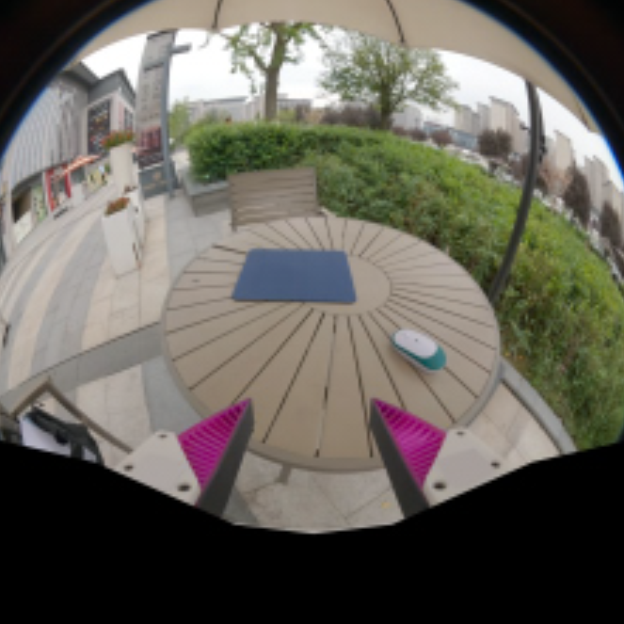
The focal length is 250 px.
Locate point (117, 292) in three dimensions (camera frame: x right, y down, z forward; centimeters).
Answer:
(-168.6, -16.6, 162.8)

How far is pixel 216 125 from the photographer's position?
251.2 centimetres

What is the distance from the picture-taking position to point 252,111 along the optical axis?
3.625 metres

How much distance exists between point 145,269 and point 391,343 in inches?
89.32

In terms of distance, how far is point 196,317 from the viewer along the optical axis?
1.468ft

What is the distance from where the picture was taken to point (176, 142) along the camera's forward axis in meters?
3.444

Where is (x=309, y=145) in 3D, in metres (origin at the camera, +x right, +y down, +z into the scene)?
(-0.048, -2.554, 3.168)

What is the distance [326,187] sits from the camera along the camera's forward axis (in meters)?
2.564

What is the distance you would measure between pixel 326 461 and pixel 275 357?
0.185m

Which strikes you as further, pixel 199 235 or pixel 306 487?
pixel 199 235

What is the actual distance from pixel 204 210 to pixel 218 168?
68.2cm

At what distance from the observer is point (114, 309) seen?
1.473 meters

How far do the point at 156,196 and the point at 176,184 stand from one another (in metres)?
0.508

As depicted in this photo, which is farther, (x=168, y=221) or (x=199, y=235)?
(x=168, y=221)

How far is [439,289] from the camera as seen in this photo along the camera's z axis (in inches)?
21.71

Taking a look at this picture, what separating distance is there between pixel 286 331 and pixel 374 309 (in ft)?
0.599

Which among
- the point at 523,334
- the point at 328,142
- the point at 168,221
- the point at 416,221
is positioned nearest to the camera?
the point at 523,334

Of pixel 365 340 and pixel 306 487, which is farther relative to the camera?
pixel 306 487

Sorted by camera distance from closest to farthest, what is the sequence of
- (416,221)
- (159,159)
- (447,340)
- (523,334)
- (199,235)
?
(447,340) → (523,334) → (416,221) → (199,235) → (159,159)

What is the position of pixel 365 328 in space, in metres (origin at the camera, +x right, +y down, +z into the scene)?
(0.099, 0.031, 0.449)

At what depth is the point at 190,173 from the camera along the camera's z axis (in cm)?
339.2

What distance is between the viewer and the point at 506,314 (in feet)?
4.164

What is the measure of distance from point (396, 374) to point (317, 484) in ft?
2.229
